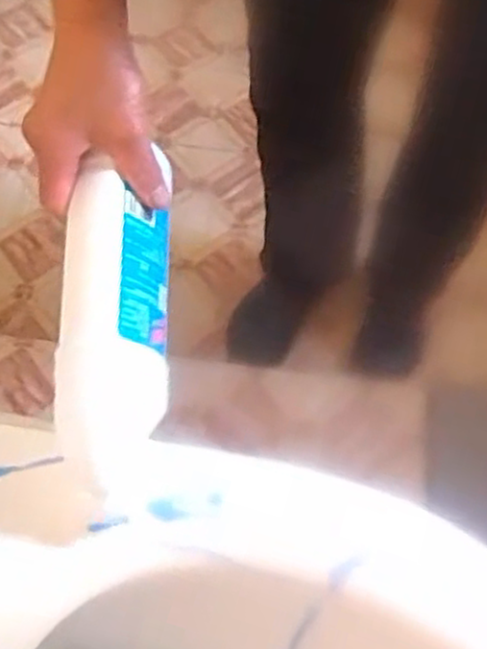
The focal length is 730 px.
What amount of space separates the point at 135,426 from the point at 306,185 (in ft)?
1.21

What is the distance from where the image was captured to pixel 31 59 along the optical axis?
1286 millimetres

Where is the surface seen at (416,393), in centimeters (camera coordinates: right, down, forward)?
(22.1, 8.7, 93.0)

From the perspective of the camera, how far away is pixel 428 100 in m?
0.74

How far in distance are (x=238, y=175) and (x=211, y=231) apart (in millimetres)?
120

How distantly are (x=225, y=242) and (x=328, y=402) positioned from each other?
1.758 ft

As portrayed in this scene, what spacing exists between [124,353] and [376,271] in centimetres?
50.9

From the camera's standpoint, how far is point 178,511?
477 millimetres

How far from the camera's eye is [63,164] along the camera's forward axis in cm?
45.7

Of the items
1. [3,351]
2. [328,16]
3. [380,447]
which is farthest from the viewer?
[3,351]

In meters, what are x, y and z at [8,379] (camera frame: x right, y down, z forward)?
(-0.330, 0.077, 1.052)

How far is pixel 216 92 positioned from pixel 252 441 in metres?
0.72

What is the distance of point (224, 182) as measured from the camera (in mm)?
1361

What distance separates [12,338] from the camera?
1.07 m

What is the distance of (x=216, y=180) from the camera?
1356 millimetres

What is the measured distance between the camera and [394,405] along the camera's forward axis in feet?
2.99

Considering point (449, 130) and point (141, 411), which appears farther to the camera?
point (449, 130)

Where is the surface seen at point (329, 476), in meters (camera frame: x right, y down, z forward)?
(0.058, 0.101, 0.494)

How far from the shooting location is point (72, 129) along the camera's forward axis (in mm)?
445

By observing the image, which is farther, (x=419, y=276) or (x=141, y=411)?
(x=419, y=276)

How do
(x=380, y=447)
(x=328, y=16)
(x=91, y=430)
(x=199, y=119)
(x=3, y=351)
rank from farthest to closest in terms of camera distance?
(x=199, y=119), (x=3, y=351), (x=380, y=447), (x=328, y=16), (x=91, y=430)

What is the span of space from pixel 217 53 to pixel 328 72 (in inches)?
27.15

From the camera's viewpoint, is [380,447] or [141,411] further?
[380,447]
